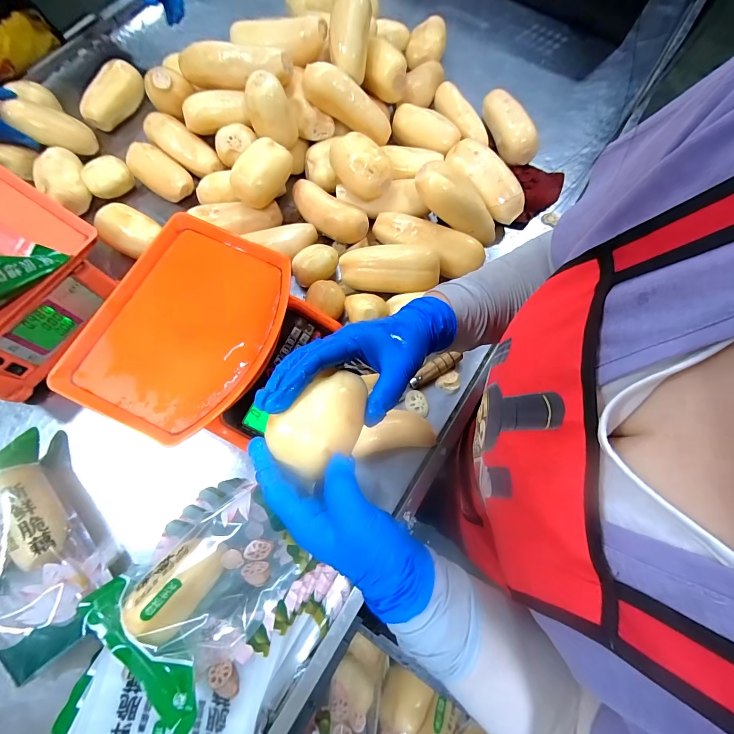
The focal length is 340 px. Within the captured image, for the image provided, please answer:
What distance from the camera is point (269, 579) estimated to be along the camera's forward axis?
0.40m

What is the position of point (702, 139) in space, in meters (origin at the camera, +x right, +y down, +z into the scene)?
(0.175, -0.118, 0.178)

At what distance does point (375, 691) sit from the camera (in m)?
0.51

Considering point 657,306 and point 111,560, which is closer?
point 657,306

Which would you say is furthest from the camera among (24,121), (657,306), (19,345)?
(24,121)

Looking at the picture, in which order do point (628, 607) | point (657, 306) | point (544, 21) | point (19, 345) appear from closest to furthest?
point (628, 607)
point (657, 306)
point (19, 345)
point (544, 21)

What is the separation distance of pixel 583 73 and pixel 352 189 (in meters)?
0.68

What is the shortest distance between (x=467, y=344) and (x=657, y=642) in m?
0.26

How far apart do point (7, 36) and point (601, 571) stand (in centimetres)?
119.3

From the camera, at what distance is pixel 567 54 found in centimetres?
81.2

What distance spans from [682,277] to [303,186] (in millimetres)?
569

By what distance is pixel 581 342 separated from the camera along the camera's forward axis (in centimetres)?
21.1

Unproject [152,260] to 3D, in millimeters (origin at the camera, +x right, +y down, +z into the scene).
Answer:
(-297, -147, 479)

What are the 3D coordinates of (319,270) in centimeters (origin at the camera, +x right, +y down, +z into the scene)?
(-7.5, -15.6, 55.7)

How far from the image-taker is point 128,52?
0.80 m

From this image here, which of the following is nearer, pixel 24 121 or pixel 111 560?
pixel 111 560

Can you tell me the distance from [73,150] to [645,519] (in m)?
0.99

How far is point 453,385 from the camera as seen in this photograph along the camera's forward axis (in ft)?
1.77

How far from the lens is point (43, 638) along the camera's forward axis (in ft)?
1.25

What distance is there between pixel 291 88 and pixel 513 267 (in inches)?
21.02

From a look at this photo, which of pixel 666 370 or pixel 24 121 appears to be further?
pixel 24 121

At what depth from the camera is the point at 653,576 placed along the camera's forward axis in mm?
154

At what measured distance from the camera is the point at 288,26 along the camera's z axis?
576 mm
